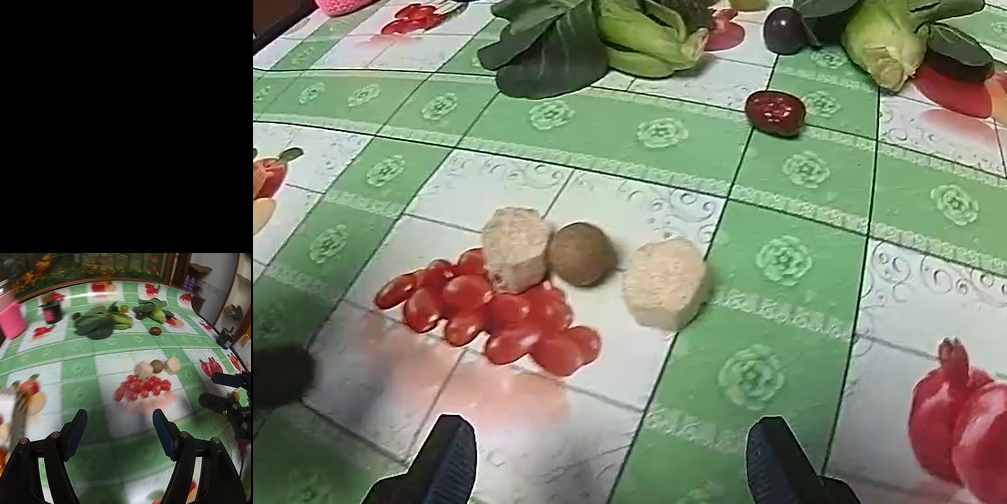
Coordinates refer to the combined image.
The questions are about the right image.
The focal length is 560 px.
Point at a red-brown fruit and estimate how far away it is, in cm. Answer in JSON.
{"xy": [776, 112], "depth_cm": 23.0}
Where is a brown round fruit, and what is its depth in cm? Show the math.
Position in the image: (583, 254)
Endpoints: (548, 255), (618, 255)
Span in the image = 618 − 548 = 70 px
Physical span ≈ 2.5 cm
Distance = focal length × physical span ÷ span in the image = 560 × 2.5 ÷ 70 = 20.0 cm
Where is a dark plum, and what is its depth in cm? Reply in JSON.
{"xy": [785, 30], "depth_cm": 27.3}
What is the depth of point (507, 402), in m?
0.181
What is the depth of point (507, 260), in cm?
19.4
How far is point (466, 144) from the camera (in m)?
0.268
